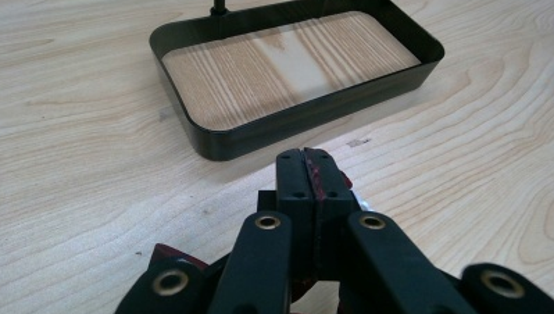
Seen from the camera, the black tray at [304, 118] lies at a depth of 7.5 in.
The camera is separated from the spot at [308, 103] by 7.0 in.
The camera is separated from the spot at [32, 43] by 8.3 in.
In terms of distance to the camera, between the spot at [222, 34] and the spot at [439, 36] the larger belongs to the spot at [439, 36].
In this image, the depth of the spot at [82, 89] is roughly 7.7 in.
The spot at [529, 89] is at a depth of 10.4 in.
